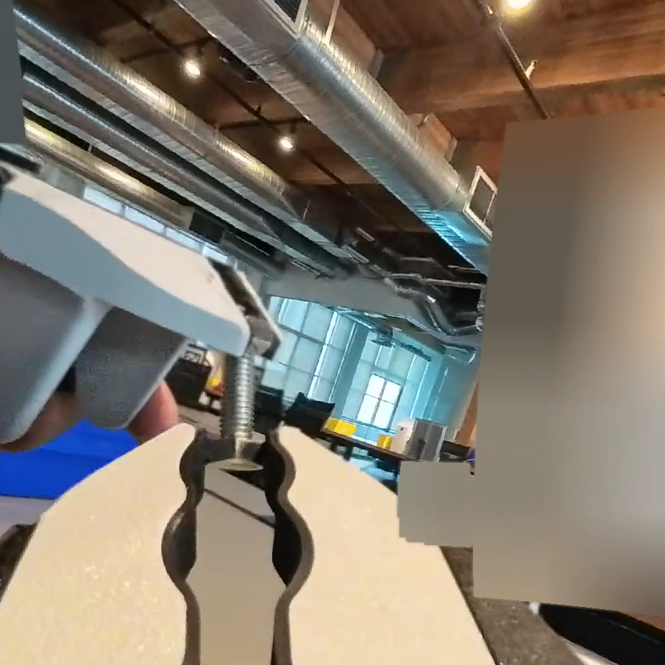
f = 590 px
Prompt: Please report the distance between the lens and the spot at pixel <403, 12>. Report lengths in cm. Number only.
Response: 438.8

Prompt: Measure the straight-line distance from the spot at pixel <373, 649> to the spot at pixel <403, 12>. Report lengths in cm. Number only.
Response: 474.4

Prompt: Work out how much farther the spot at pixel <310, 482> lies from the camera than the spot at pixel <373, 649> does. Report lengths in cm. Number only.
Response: 3.3

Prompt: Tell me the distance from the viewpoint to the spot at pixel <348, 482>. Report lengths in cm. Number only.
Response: 10.2

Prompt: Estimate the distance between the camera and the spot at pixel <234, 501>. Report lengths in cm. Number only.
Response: 84.7

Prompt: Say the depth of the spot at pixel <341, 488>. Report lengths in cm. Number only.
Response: 10.0

